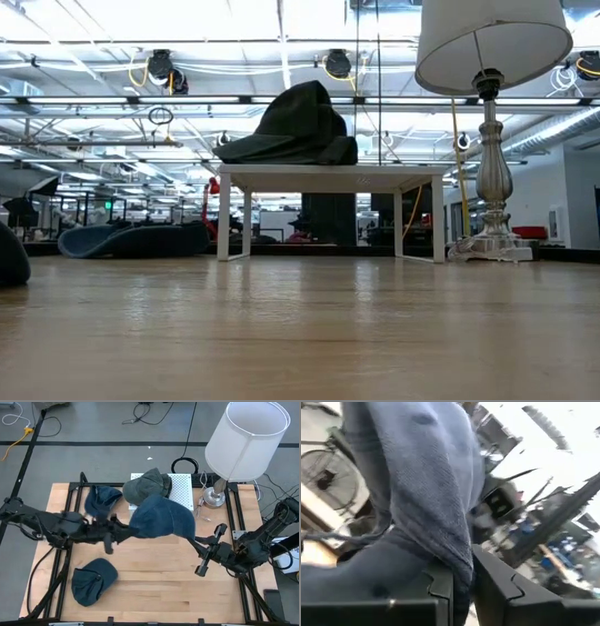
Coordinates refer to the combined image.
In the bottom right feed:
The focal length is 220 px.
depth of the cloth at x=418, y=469 It's about 0.09 meters away.
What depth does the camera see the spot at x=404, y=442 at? 0.09 meters from the camera.
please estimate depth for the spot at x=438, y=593 Its depth is about 0.06 meters.
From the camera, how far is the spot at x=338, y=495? Roughly 1.88 meters.
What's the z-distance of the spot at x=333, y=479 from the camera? That's 1.83 meters.
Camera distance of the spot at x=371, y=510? About 0.98 meters from the camera.
